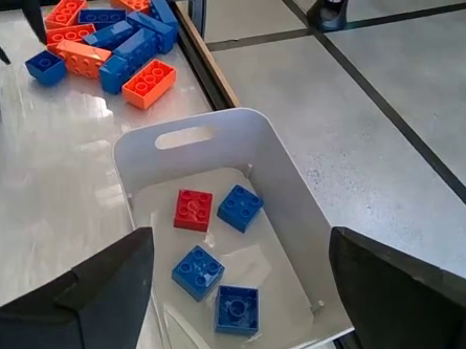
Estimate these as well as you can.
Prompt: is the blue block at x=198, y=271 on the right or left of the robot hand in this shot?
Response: left

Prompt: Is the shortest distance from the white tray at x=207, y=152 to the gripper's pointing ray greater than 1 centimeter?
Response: yep

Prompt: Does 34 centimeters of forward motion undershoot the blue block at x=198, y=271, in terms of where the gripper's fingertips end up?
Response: nope

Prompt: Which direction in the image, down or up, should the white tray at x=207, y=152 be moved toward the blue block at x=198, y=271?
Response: down

